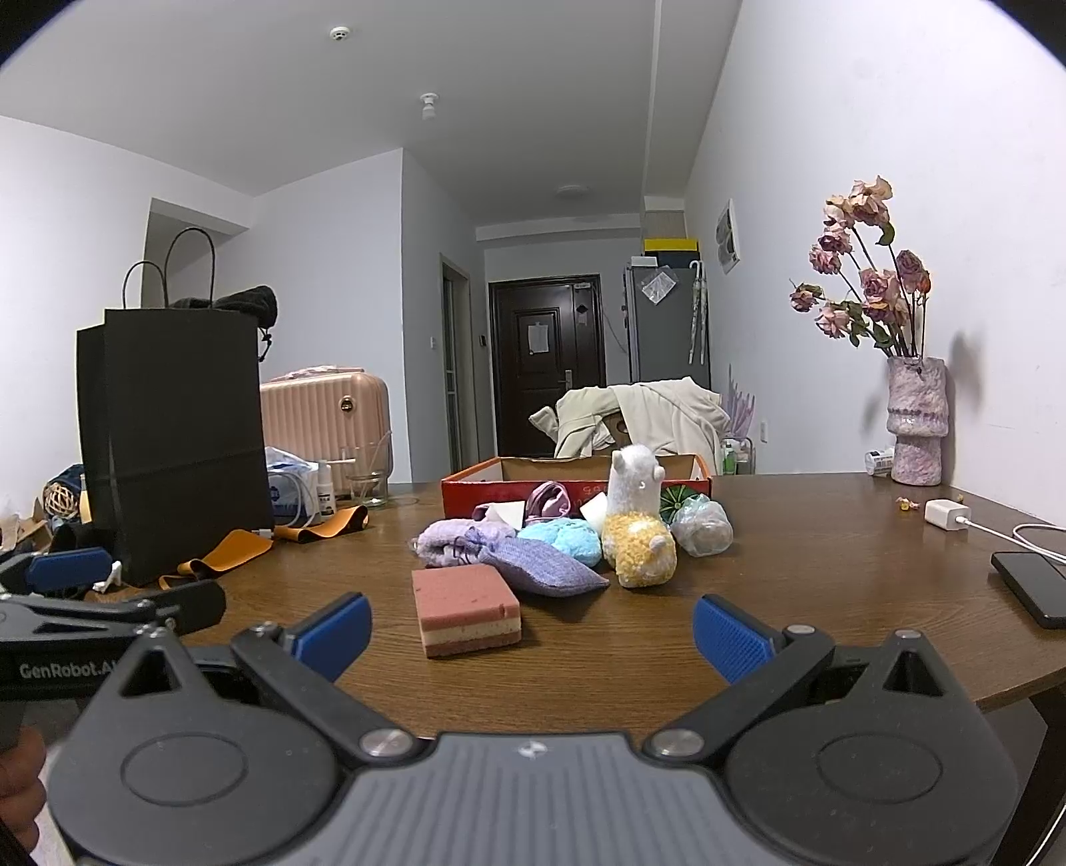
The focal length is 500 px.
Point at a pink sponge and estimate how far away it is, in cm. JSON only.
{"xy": [468, 609], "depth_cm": 32.7}
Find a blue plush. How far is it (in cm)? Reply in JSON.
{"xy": [571, 536], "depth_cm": 48.3}
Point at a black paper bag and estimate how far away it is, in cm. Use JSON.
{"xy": [168, 383], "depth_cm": 46.9}
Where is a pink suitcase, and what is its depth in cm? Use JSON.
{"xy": [316, 410], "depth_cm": 85.2}
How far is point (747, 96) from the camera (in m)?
1.461
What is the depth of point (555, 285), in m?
4.889
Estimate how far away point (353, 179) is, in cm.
283.0
